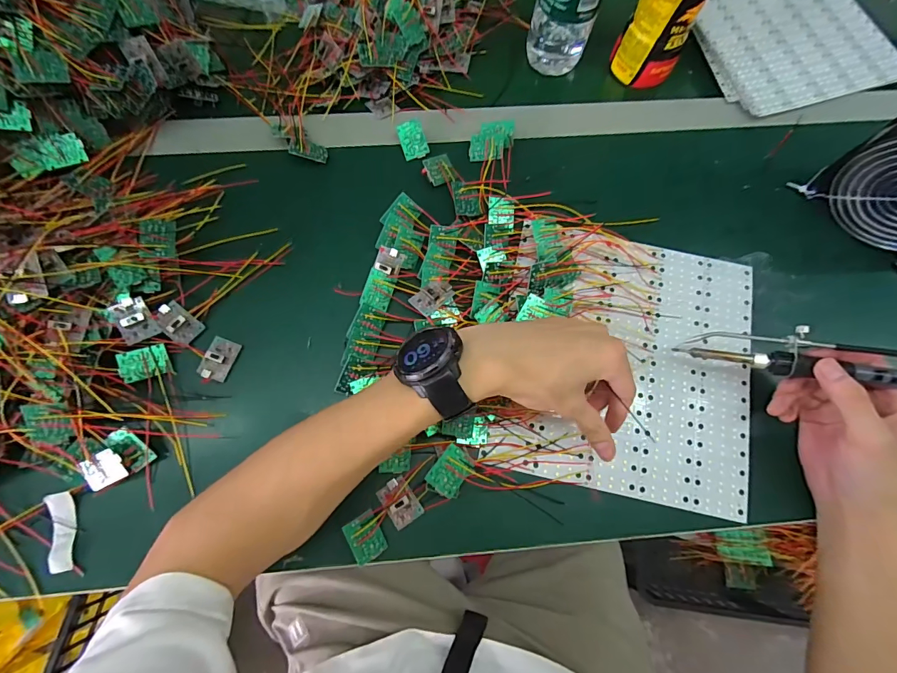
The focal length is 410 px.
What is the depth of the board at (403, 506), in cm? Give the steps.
Edge pixels: (387, 482), (413, 521)
Real size ~ 3.8 cm
Apparent size = sqrt((413 - 387)**2 + (521 - 482)**2) = 47 px
Depth = focal length * real size / apparent size = 410 * 3.8 / 47 = 33.1 cm
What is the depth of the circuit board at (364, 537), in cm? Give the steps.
Edge pixels: (356, 517), (375, 559)
Real size ~ 3.6 cm
Apparent size = sqrt((375 - 356)**2 + (559 - 517)**2) = 46 px
Depth = focal length * real size / apparent size = 410 * 3.6 / 46 = 32.1 cm
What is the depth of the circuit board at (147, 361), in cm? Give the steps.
Edge pixels: (117, 371), (169, 357)
Real size ~ 4.5 cm
Apparent size = sqrt((169 - 117)**2 + (371 - 357)**2) = 54 px
Depth = focal length * real size / apparent size = 410 * 4.5 / 54 = 34.2 cm
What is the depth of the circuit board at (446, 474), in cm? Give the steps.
Edge pixels: (466, 451), (436, 492)
Real size ~ 4.0 cm
Apparent size = sqrt((466 - 436)**2 + (492 - 451)**2) = 51 px
Depth = focal length * real size / apparent size = 410 * 4.0 / 51 = 32.2 cm
